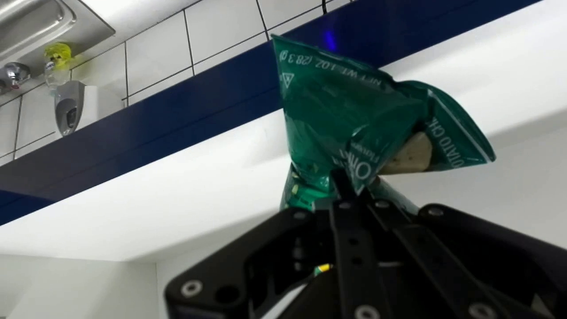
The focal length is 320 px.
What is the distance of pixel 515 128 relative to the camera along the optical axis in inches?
16.74

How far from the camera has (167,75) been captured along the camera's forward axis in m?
0.825

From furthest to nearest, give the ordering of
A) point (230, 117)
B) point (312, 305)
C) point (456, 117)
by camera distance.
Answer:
point (230, 117), point (456, 117), point (312, 305)

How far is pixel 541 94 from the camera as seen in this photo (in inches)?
13.69

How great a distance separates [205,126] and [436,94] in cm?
19.3

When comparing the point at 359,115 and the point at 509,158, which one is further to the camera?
the point at 509,158

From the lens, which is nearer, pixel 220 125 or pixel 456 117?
pixel 456 117

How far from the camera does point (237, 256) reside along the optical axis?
0.317 feet

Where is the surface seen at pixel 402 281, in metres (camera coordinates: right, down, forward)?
(0.032, 0.035, 0.089)

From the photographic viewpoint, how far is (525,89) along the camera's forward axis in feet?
1.081

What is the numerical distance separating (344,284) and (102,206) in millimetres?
334

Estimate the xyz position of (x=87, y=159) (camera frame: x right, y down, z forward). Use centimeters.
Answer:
(-19.4, 0.4, 31.5)

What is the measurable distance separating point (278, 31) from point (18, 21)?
29.34 inches

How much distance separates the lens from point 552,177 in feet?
1.457

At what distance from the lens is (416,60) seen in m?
0.244

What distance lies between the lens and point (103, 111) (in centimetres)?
76.2

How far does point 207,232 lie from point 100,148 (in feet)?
0.797

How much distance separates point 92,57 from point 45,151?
751mm

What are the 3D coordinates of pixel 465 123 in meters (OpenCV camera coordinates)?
(0.080, -0.015, 0.145)

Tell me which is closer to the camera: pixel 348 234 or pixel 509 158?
pixel 348 234

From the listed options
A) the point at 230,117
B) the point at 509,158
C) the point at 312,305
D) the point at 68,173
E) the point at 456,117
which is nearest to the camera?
the point at 312,305

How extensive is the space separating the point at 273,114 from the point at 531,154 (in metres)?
0.413

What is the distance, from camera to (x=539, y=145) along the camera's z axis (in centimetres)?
46.1
